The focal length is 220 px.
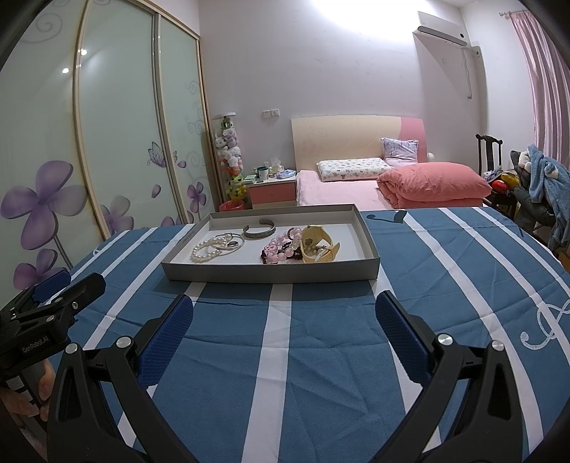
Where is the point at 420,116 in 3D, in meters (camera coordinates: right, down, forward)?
(1.534, -1.293, 1.874)

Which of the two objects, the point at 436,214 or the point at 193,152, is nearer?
the point at 436,214

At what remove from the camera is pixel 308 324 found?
0.741ft

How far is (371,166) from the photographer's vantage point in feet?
5.892

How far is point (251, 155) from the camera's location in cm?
224.7

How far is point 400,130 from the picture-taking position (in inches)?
75.77

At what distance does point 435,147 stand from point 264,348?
9.081 feet

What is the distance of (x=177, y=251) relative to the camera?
361 millimetres

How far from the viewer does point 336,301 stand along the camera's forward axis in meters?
0.252

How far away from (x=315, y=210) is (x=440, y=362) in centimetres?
41.7

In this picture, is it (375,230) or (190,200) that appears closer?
(375,230)

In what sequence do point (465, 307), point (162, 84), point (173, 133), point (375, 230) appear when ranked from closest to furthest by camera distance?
point (465, 307), point (375, 230), point (162, 84), point (173, 133)

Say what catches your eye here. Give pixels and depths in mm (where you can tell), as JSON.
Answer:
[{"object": "striped desk", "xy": [321, 356], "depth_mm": 186}, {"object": "pearl bracelet", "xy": [205, 252]}, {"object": "shallow grey tray", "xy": [271, 274], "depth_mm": 287}]

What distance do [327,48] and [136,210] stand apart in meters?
2.299

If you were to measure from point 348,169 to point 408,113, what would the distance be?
1.125 meters

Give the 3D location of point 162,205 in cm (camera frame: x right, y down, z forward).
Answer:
(-86.8, -18.2, 139.1)

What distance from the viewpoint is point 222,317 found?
24.8 cm

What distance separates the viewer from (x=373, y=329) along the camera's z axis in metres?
0.203
